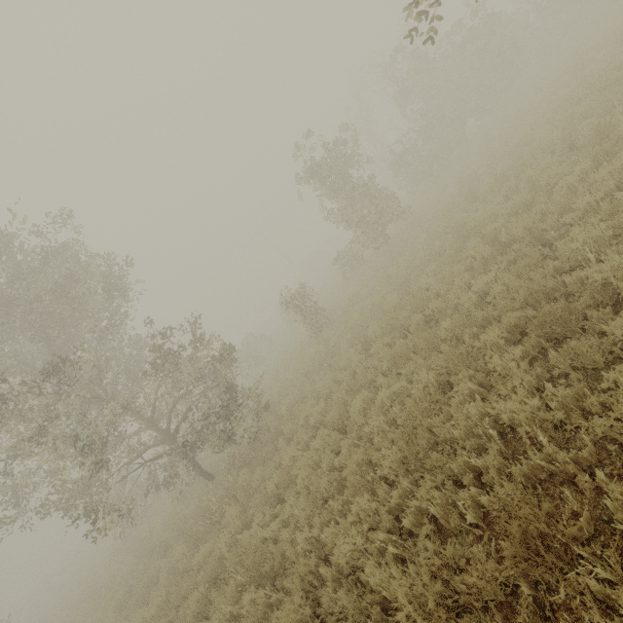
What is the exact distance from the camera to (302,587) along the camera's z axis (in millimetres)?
4742

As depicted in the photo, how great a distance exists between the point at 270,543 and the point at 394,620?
358cm

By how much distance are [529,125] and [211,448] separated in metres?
17.0

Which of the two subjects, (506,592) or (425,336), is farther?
(425,336)

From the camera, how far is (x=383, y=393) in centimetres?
672

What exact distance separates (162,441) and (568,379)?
1294 centimetres

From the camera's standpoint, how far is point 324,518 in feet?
19.6

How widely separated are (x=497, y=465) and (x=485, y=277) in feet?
13.0

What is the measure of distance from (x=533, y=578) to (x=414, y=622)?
1556mm

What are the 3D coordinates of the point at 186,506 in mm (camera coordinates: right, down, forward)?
(-5528, 8625, 13766)

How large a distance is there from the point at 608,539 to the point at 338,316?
44.0 ft

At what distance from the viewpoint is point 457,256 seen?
8820mm

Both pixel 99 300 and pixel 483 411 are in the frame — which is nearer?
pixel 483 411

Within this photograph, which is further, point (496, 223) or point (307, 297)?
point (307, 297)

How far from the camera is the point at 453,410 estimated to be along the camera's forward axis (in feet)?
15.4

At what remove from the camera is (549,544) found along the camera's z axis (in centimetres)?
276

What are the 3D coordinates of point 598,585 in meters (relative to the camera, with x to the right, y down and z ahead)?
(2.25, 2.15, 2.45)

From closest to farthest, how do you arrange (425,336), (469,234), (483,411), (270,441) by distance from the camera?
(483,411), (425,336), (469,234), (270,441)

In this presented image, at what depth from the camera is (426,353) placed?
645 centimetres

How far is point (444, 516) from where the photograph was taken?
3906 mm

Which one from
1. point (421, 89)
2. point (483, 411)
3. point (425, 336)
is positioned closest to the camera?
point (483, 411)

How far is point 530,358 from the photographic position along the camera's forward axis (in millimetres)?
4816

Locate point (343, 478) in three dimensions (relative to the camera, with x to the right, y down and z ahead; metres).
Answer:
(0.64, 3.36, 6.26)
